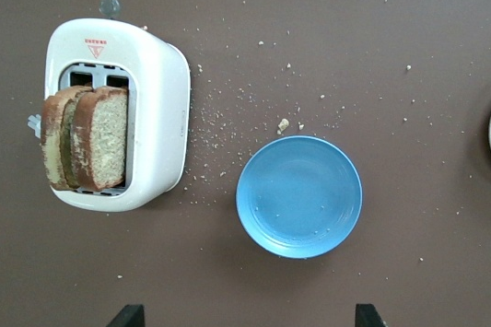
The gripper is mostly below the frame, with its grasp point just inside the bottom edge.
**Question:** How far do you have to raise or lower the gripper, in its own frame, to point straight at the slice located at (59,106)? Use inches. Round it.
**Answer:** Go 5 in up.

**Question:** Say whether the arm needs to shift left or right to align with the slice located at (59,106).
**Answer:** Left.

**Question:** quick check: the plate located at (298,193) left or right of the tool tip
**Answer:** Confirmed: right.

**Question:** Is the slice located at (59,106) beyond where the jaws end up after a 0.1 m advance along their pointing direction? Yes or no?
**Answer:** Yes.

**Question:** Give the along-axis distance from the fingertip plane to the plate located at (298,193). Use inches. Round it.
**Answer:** Still 16 in.

